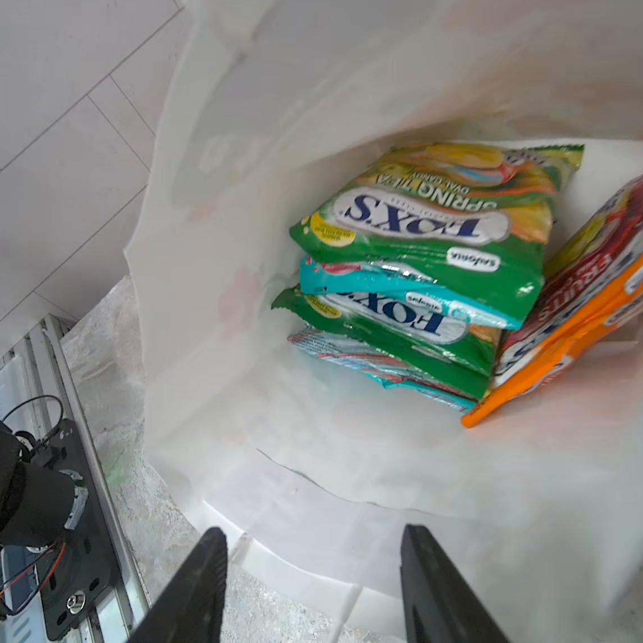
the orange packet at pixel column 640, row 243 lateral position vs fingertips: 0.146 m to the right
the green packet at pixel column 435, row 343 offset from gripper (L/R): 0.072 m to the right
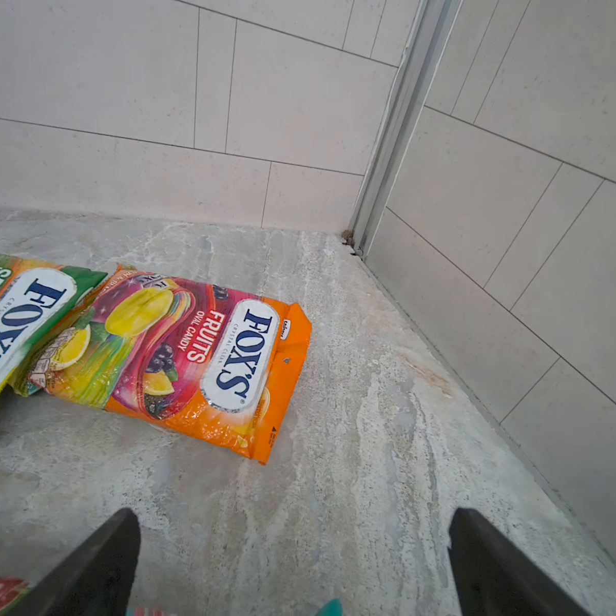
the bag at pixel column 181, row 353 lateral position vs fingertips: 0.069 m to the left
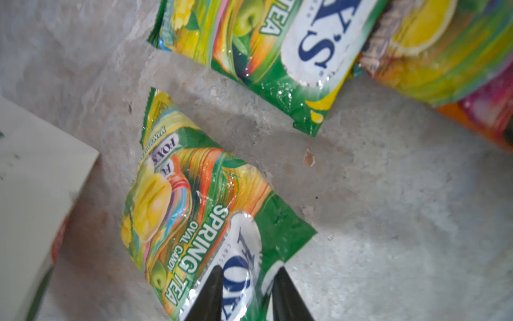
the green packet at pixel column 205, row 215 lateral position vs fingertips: 0.023 m to the left
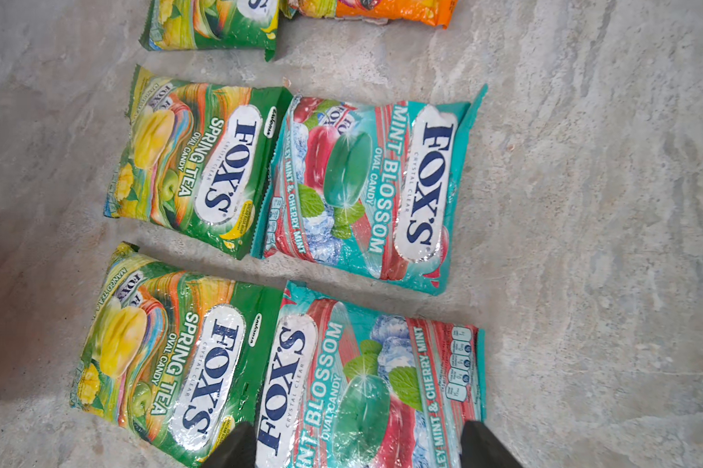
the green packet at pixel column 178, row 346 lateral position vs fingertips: 0.133 m to the left
